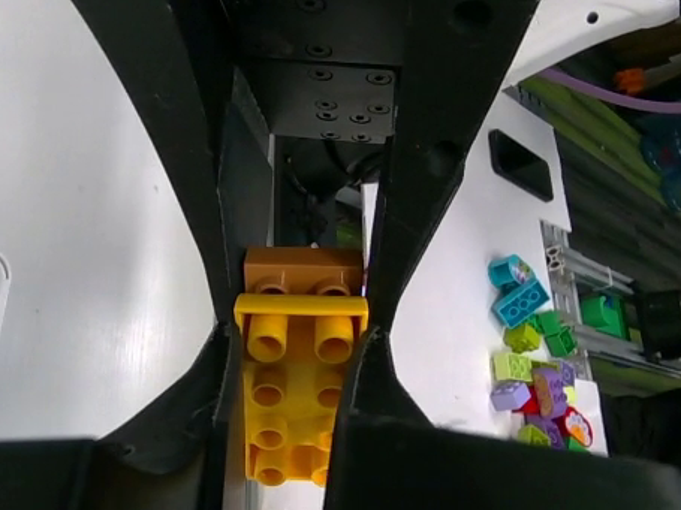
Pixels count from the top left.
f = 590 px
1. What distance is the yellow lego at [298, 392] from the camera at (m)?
I'd say 0.099 m.
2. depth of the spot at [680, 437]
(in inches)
Around 37.1 in.
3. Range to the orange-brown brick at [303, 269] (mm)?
Approximately 157 mm.
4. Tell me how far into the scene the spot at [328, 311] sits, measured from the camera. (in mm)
Its depth is about 142 mm.
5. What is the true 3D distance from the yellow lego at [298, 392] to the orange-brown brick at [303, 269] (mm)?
They're about 62 mm apart.
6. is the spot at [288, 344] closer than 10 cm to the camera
No.
